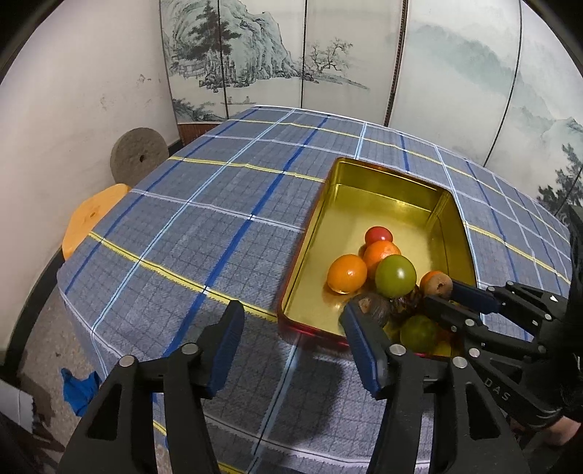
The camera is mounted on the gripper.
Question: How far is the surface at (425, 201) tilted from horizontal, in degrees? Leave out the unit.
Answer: 90

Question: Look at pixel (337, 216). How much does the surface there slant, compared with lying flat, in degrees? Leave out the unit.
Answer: 1

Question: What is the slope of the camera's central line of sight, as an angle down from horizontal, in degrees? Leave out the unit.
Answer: 49

